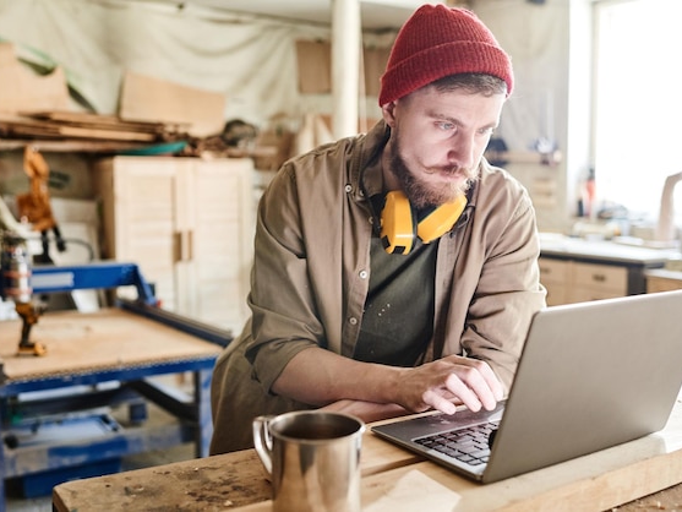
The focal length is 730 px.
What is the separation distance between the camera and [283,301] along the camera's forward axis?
1502 mm

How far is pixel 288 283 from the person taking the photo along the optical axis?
1.50 meters

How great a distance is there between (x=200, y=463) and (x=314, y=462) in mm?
378

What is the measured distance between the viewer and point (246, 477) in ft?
3.32

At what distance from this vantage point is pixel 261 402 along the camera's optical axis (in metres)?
1.66

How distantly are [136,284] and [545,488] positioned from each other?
2712 millimetres

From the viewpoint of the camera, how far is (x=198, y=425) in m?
2.85

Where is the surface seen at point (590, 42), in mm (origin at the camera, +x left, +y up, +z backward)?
(-1808, 1547, -5292)

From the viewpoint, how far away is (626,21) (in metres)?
5.14

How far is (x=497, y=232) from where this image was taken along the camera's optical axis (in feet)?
5.19

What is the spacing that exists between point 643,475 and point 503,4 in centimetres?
528

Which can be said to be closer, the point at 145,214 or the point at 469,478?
the point at 469,478

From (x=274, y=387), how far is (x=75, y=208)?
4139mm

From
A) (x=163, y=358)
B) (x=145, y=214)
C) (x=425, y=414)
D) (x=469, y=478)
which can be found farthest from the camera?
(x=145, y=214)

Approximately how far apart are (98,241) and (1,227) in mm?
681

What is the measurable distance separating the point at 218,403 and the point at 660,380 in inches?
41.1

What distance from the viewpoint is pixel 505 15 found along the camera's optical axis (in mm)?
5703

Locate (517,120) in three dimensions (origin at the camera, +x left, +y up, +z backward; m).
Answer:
(-1.35, 1.03, -5.59)

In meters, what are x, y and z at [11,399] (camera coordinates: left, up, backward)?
(1.46, -0.64, -3.28)

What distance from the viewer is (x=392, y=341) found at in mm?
1646

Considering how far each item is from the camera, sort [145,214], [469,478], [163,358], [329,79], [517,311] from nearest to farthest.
1. [469,478]
2. [517,311]
3. [163,358]
4. [145,214]
5. [329,79]

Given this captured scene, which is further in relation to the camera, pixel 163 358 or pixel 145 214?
pixel 145 214

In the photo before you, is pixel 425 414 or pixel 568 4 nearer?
pixel 425 414
